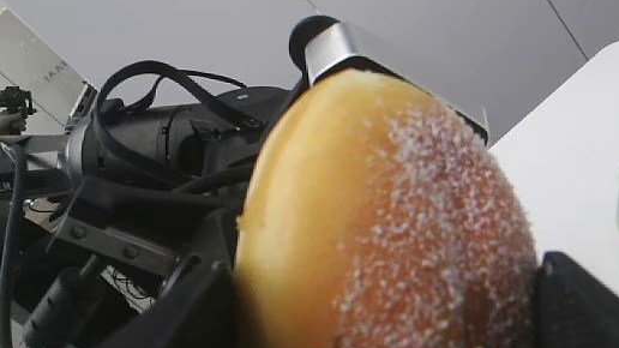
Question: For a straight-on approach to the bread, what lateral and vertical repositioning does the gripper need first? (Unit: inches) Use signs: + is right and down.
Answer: (0.0, -0.5)

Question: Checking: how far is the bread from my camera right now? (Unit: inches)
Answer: 3.9

